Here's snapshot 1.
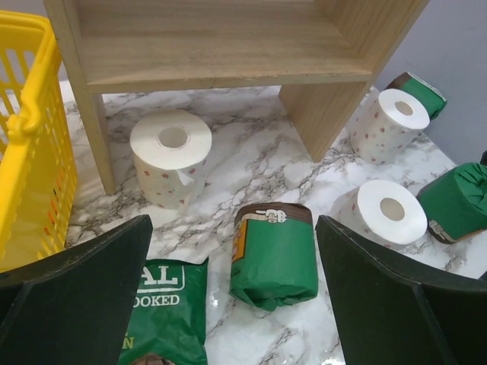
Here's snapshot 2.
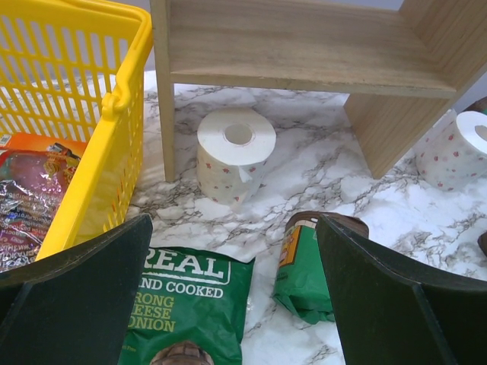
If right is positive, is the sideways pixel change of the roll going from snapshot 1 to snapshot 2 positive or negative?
Negative
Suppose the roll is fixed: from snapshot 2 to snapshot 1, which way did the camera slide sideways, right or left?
Left
